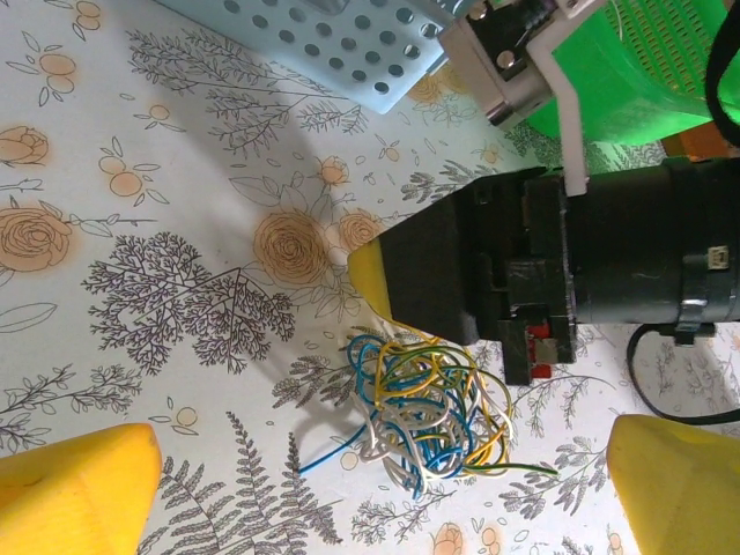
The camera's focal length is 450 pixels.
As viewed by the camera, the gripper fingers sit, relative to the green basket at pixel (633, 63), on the left.
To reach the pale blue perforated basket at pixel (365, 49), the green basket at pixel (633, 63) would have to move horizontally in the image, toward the left.
